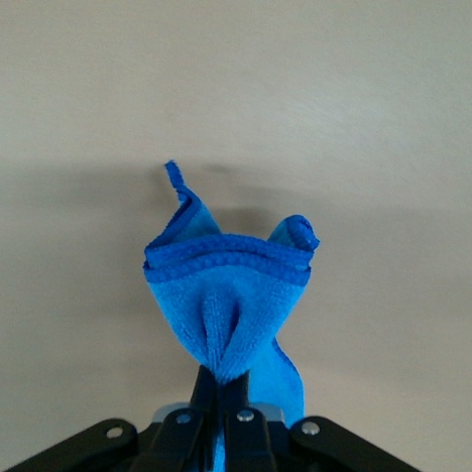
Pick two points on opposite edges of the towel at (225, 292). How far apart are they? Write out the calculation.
Physical size: about 5.8 cm
Edges: (149, 286), (298, 299)
Size in pixels = sqrt((298 - 149)^2 + (299 - 286)^2) = 150 px
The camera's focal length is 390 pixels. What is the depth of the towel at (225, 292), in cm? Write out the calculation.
Depth = focal length * physical size / size in pixels = 390 * 5.8 / 150 = 15.1 cm
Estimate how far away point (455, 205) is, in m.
0.296
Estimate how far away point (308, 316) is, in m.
0.312
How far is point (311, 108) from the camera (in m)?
0.280
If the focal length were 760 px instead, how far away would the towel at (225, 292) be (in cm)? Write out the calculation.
Depth = focal length * physical size / size in pixels = 760 * 5.8 / 150 = 29.4 cm
